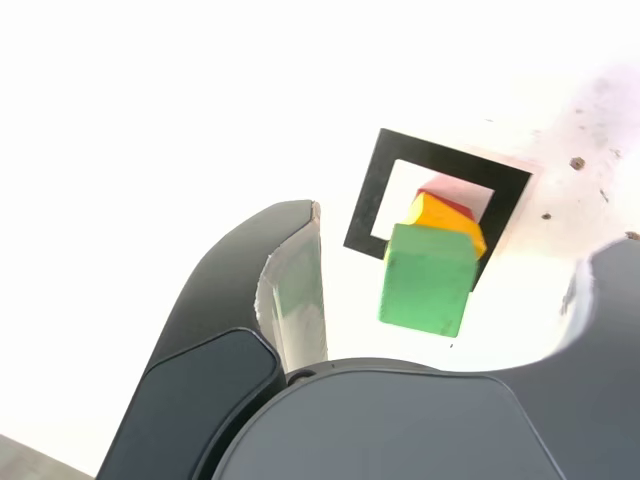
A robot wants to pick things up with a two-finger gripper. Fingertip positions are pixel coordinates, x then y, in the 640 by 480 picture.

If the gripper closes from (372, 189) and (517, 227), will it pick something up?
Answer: No

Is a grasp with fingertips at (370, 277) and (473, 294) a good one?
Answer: Yes

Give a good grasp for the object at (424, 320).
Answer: [[364, 265], [491, 264]]

